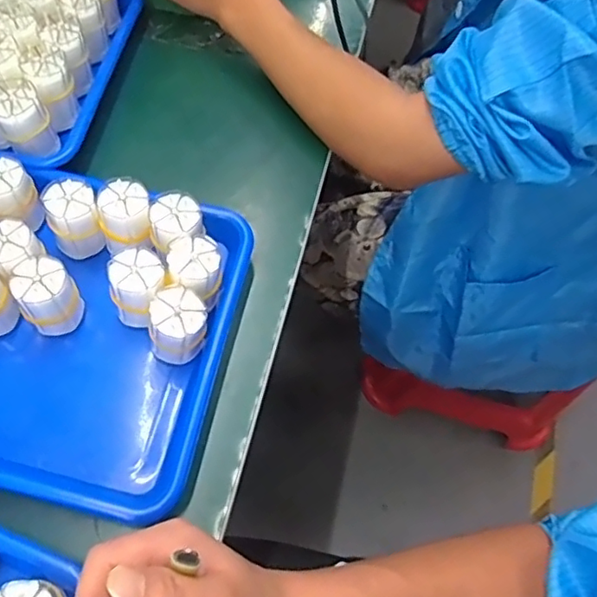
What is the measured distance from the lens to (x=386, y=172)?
517 mm

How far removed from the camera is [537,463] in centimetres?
118.9

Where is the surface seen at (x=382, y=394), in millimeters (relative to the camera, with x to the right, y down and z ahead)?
(171, 199, 1211)

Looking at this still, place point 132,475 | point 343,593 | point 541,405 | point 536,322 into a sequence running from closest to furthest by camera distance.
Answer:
point 343,593 < point 132,475 < point 536,322 < point 541,405

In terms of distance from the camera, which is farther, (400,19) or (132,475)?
(400,19)

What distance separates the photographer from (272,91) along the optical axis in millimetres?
565

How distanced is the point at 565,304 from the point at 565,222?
0.143 metres

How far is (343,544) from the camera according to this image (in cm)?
111.3

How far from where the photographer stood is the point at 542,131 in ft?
1.397

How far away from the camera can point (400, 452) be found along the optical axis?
1190mm

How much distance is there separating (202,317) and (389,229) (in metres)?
0.394

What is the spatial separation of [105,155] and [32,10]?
135 mm

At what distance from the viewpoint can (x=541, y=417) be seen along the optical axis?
110.6cm

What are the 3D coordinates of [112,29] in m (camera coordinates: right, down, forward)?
(-0.184, -0.264, 0.567)

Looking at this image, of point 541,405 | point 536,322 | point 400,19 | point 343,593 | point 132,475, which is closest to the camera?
point 343,593

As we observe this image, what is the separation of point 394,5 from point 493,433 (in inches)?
49.16

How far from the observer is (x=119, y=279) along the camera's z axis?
39.7 cm

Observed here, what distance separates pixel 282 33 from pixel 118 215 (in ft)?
0.759

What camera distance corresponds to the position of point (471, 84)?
0.433m

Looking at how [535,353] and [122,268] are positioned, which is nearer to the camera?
[122,268]

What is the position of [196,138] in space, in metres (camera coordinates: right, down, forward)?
(-0.097, -0.151, 0.547)

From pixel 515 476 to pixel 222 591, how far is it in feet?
3.308

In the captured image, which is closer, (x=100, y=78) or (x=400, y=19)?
(x=100, y=78)
